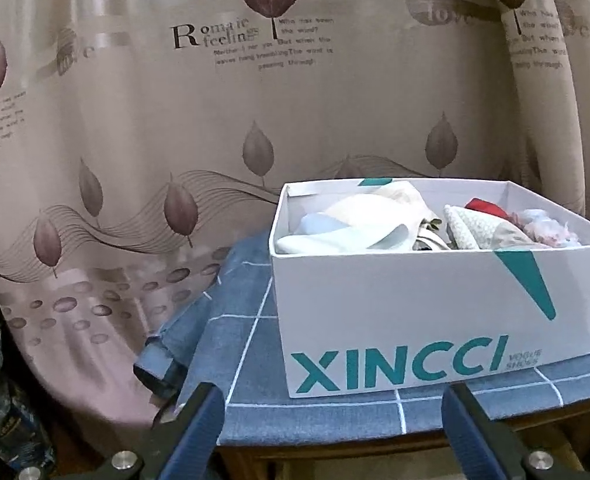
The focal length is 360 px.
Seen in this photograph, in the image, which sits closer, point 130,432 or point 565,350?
point 565,350

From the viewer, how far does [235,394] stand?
0.830ft

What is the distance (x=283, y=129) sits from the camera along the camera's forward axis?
1.805 ft

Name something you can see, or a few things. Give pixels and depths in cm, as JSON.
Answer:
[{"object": "shoebox", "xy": [431, 317], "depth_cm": 21.9}]

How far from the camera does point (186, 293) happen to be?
60.3 centimetres

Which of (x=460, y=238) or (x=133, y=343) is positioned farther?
(x=133, y=343)

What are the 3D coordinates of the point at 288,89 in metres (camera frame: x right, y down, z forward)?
(-0.013, -0.231, 0.516)

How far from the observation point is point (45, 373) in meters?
0.542

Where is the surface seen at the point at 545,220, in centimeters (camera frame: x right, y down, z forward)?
(25.4, -2.8, 30.2)

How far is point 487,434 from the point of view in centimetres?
7.4

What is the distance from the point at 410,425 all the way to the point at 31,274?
656mm

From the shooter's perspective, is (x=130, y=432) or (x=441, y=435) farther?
(x=130, y=432)

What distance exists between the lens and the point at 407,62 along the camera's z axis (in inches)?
18.30

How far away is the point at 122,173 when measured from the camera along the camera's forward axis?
0.510 m

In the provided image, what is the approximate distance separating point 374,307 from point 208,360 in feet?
0.530

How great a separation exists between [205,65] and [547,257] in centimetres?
51.8

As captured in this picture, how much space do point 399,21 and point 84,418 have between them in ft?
2.920

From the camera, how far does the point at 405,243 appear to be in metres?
0.269
